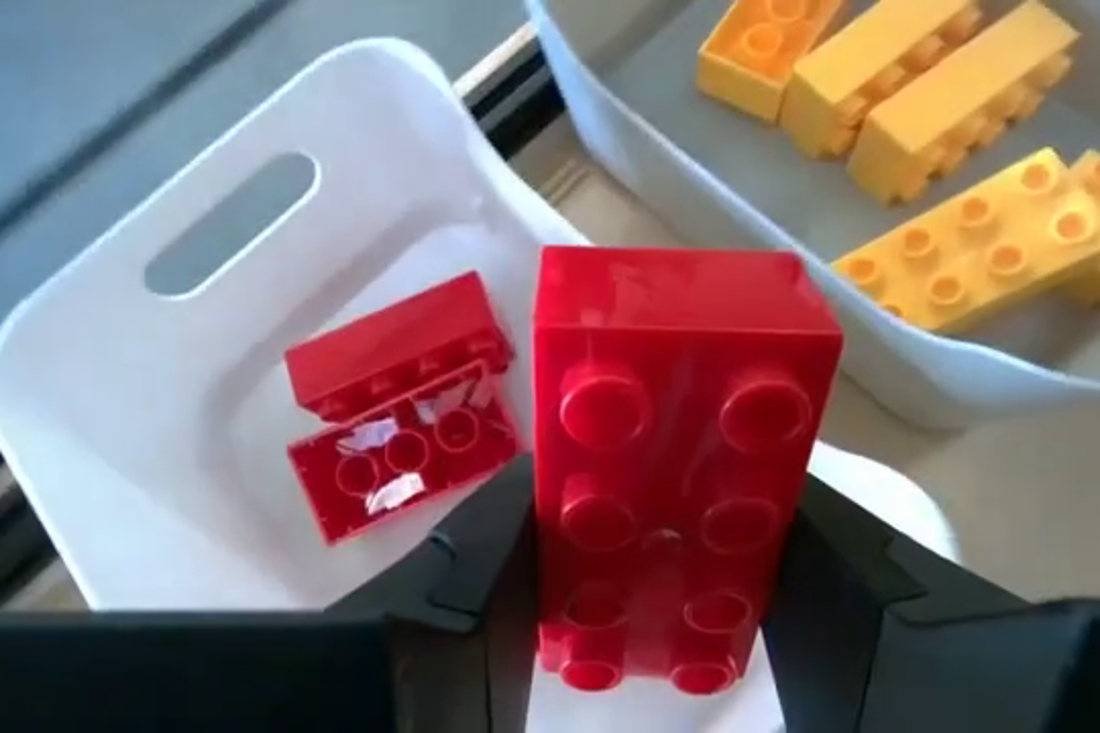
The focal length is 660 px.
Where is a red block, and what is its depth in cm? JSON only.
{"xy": [687, 334], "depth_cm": 6.7}
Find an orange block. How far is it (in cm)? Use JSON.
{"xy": [732, 51], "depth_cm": 22.3}
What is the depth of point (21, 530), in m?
0.219
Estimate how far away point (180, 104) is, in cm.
142.6
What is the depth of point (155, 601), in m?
0.153
